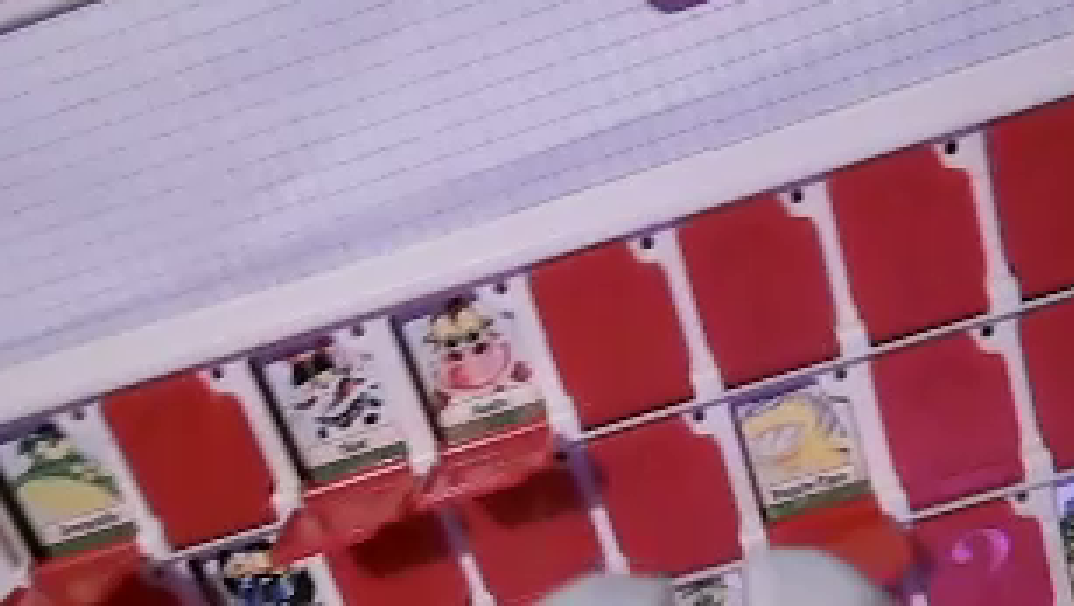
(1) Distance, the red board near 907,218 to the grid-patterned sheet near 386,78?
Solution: 105 millimeters
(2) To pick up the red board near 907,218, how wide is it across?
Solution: 28 millimeters
